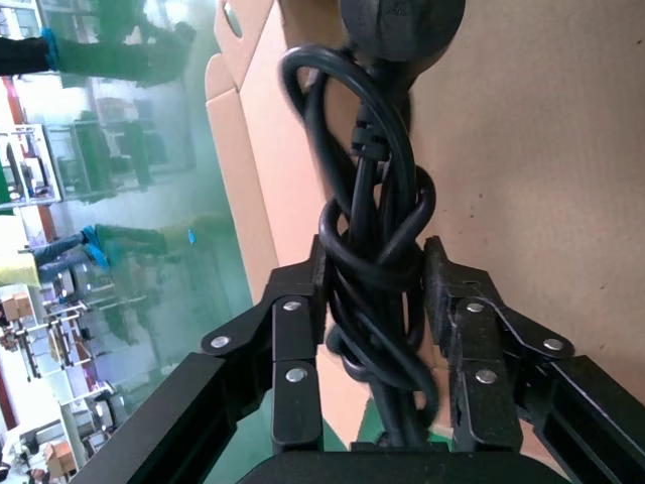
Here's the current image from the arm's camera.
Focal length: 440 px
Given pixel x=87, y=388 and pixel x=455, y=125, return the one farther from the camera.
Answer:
Pixel x=87, y=388.
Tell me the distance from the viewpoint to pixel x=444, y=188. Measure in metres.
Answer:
0.237 metres.
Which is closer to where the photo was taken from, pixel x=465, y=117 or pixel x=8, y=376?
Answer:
Pixel x=465, y=117.
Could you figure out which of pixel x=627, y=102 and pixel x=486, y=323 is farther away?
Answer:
Pixel x=627, y=102.
